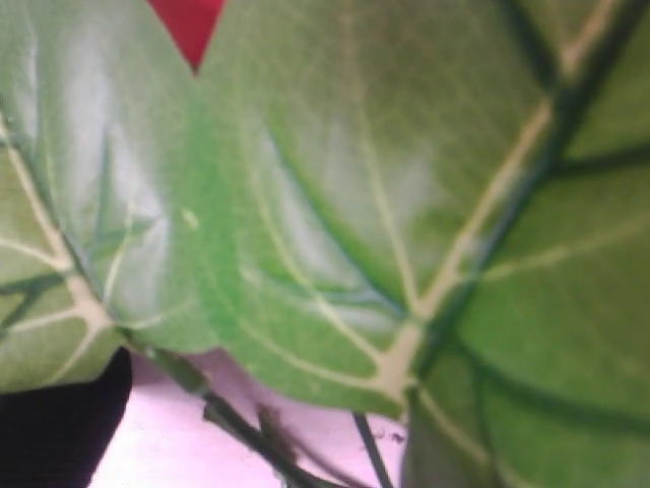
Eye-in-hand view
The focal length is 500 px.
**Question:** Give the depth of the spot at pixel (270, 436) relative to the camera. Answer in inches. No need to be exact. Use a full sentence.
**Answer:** The spot at pixel (270, 436) sits 6 in from the camera.

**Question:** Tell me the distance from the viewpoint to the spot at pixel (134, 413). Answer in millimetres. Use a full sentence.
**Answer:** The spot at pixel (134, 413) lies at roughly 143 mm from the camera.

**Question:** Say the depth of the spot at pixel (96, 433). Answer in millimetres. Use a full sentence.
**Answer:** Seen from the camera, the spot at pixel (96, 433) lies at a depth of 106 mm.

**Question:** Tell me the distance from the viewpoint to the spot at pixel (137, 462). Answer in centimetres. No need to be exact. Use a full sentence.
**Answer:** The spot at pixel (137, 462) sits 15 cm from the camera.

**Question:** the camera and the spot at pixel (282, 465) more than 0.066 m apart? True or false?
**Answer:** true

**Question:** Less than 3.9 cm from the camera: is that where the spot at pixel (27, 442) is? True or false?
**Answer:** false

